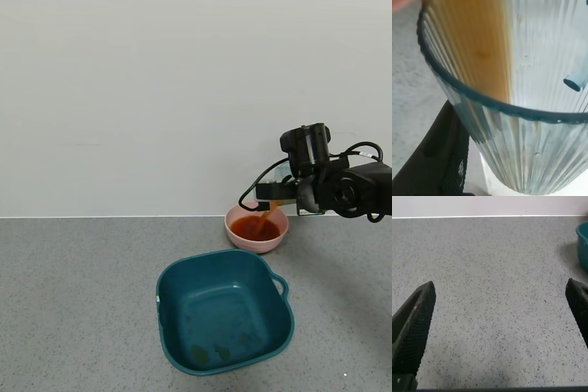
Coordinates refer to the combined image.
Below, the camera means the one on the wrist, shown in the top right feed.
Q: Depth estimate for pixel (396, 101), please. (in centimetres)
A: Around 26.9 centimetres.
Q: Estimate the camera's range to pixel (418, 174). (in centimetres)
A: Around 7.4 centimetres.
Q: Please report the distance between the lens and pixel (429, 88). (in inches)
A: Around 12.2 inches.
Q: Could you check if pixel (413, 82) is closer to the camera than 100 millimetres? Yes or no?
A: No.
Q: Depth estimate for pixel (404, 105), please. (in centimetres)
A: Around 28.4 centimetres.
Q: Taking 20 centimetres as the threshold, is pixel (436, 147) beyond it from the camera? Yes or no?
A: No.
